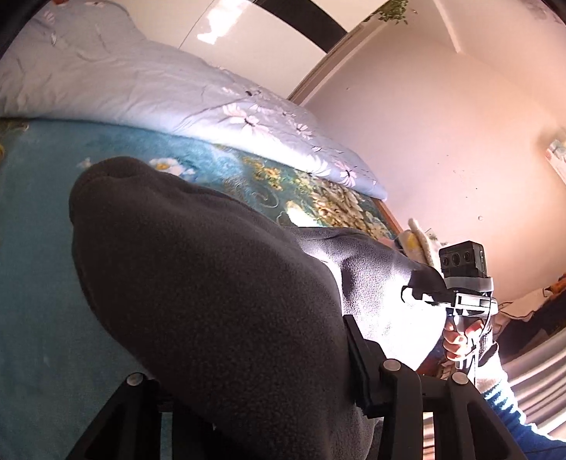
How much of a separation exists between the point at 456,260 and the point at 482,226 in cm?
193.9

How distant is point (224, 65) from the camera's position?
1405mm

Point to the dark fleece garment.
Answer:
[221, 293]

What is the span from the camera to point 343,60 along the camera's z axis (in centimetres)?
279.9

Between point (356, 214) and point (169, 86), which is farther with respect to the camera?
point (356, 214)

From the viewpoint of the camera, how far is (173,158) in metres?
0.46

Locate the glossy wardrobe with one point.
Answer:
(228, 20)

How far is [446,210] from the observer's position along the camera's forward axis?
180.2 centimetres

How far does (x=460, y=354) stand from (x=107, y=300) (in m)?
0.40

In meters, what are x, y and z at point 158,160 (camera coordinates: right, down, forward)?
(-0.256, -0.149, 0.428)

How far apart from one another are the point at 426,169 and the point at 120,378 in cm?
250.5

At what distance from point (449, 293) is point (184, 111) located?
64.9cm

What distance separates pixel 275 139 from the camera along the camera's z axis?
0.70m

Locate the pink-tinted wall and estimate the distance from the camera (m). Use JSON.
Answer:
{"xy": [445, 139], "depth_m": 1.824}

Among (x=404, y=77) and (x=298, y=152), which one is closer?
(x=298, y=152)

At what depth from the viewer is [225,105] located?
0.67m

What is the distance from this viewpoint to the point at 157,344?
6.7cm

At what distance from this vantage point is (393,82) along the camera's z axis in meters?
2.26

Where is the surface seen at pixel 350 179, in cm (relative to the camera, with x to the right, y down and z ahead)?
(29.0, -22.6, 99.8)

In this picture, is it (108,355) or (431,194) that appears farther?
(431,194)
